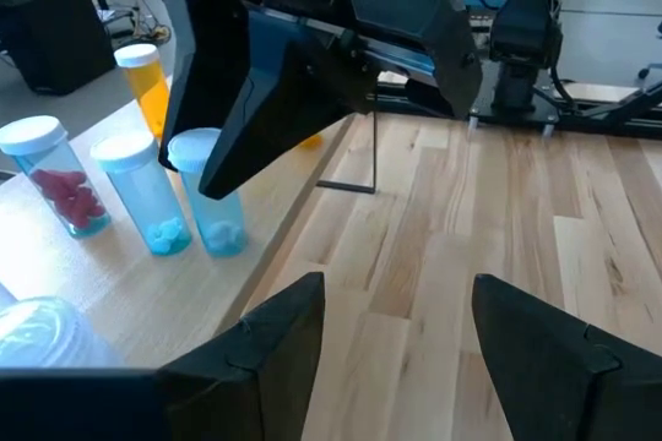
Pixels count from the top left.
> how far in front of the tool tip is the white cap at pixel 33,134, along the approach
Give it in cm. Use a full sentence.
Depth-wise, along the approach, the white cap at pixel 33,134 lies in front of the fingers by 8.9cm.
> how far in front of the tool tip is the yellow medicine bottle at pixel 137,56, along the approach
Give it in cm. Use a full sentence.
Depth-wise, along the approach, the yellow medicine bottle at pixel 137,56 lies in front of the fingers by 18.5cm.
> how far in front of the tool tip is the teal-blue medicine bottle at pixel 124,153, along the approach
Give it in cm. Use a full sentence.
Depth-wise, along the approach, the teal-blue medicine bottle at pixel 124,153 lies in front of the fingers by 7.1cm.
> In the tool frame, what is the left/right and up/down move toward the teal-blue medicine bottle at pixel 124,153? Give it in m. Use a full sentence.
To center the teal-blue medicine bottle at pixel 124,153 on the tool axis, the gripper moves 0.115m left and 0.026m up.
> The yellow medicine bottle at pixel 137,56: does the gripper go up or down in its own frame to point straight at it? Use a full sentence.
In the end effector's frame, the vertical direction toward the yellow medicine bottle at pixel 137,56 is up.
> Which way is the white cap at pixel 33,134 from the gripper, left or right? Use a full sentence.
In the photo, the white cap at pixel 33,134 is found to the left of the gripper.
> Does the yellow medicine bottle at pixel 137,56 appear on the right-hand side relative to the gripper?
no
